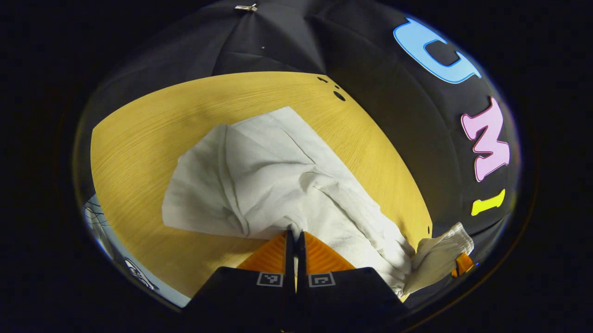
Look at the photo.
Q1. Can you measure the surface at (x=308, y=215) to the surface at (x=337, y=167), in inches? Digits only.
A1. 4.1

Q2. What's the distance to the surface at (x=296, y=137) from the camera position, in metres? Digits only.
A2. 0.209

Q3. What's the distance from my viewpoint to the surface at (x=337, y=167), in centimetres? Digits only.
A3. 22.5

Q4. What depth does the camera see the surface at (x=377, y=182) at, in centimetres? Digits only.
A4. 30.1

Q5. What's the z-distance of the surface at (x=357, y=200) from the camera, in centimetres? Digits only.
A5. 20.6

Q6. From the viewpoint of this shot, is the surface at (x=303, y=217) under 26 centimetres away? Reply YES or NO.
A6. YES.

